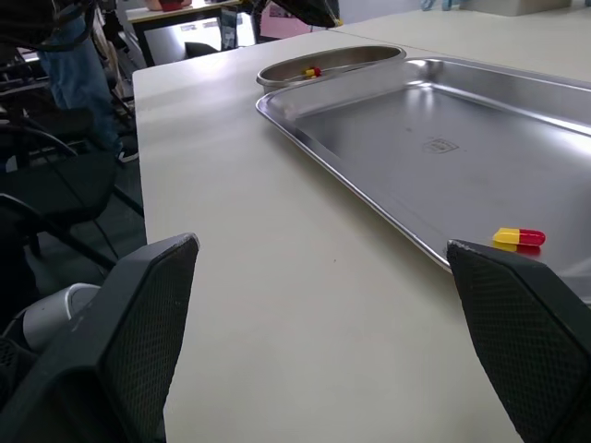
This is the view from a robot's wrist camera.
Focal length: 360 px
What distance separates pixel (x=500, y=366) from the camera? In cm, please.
Estimated at 7.7 cm.

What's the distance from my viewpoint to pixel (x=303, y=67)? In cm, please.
Pixel (x=303, y=67) sits about 46.4 cm away.

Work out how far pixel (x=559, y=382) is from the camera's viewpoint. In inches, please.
Looks like 2.4 in.

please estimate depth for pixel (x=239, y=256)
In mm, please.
Close to 193 mm.

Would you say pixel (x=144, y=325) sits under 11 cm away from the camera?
yep

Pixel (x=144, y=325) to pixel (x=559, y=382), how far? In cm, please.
Roughly 7.3 cm.

